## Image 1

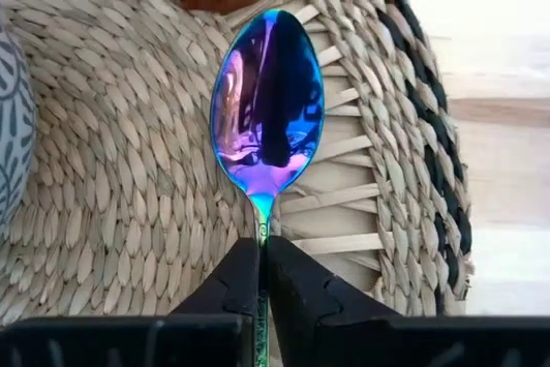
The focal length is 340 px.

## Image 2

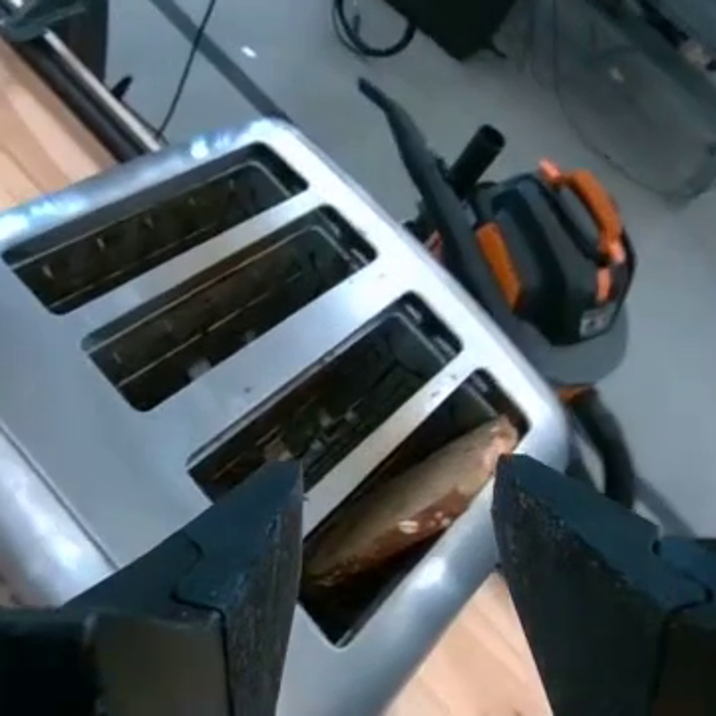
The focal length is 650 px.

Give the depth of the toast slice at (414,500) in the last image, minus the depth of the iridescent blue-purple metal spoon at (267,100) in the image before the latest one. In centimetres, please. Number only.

16.1

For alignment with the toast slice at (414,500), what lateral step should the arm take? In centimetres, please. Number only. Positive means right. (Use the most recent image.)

+1.8

